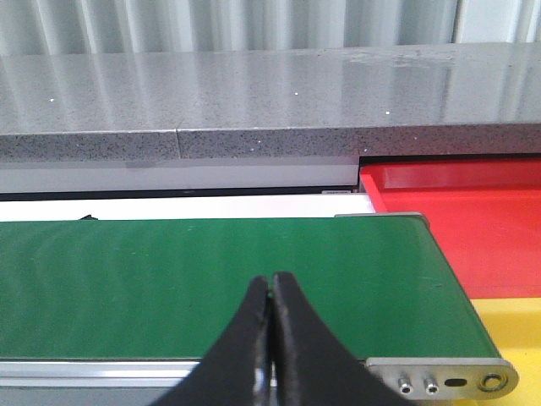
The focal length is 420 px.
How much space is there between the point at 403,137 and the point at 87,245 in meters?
0.361

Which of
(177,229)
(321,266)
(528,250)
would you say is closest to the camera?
(321,266)

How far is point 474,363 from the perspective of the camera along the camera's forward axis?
0.222 m

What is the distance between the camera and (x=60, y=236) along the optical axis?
34.6 centimetres

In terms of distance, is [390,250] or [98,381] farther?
[390,250]

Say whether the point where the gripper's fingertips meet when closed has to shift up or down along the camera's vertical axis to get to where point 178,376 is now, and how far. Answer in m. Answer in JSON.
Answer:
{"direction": "down", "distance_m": 0.070}

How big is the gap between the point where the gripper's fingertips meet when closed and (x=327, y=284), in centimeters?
17.1

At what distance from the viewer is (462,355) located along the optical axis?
0.227m

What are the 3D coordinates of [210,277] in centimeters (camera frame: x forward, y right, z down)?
(29.2, -4.0, 5.9)

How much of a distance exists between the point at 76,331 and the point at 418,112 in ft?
1.482

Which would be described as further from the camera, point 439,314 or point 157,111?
point 157,111

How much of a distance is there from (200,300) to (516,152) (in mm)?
426

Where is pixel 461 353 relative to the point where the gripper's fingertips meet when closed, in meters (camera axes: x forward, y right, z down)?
(0.112, 0.102, 0.055)

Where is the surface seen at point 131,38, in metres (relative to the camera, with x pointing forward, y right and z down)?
(1.044, -0.340, -0.385)

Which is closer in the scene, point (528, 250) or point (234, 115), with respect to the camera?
point (528, 250)

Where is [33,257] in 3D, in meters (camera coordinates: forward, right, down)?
(0.321, -0.179, 0.049)

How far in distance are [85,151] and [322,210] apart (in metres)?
0.298

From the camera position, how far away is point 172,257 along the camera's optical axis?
0.315 meters

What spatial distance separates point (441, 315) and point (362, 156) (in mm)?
289

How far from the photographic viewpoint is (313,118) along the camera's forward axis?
521 millimetres

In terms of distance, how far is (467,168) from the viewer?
1.703 feet

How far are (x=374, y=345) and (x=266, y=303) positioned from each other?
0.164 m

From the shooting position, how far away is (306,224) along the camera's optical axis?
34.8cm

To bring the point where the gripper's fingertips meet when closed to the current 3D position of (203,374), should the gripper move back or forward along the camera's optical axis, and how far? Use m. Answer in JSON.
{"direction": "back", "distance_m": 0.047}

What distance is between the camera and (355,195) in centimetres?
53.7

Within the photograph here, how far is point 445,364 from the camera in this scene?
0.222 m

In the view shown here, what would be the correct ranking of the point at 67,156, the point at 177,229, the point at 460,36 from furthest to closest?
the point at 460,36 > the point at 67,156 > the point at 177,229
